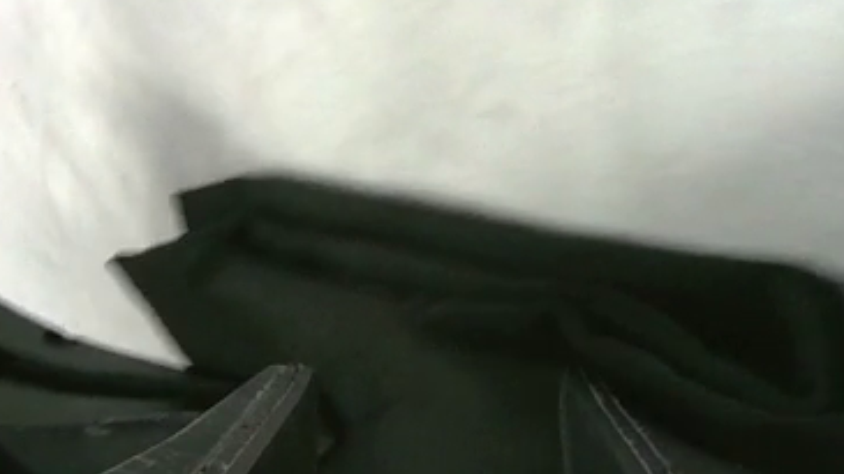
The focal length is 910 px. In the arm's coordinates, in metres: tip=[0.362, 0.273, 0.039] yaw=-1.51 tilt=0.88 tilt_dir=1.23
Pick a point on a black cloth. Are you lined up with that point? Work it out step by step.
Black cloth: at (438, 324)
Going straight down, the gripper lands at: (521, 318)
Gap right in the image ≈ -0.024 m
Gap up in the image ≈ -0.016 m
Image right, in the arm's axes = (cos(yaw), sin(yaw)) = (cos(-1.51), sin(-1.51)) = (0.061, -0.998)
Image up, in the arm's axes = (-sin(yaw), cos(yaw)) = (0.998, 0.061)
Move = gap right * image right + gap up * image up = -0.024 * (0.061, -0.998) + (-0.016) * (0.998, 0.061) = (-0.017, 0.023) m
Goal = tip + move = (0.362, 0.273) + (-0.017, 0.023) = (0.345, 0.296) m
Length of the move = sqrt((-0.017)^2 + 0.023^2) = 0.029 m
Lined up (within 0.02 m)? 0.029 >= 0.02, so no
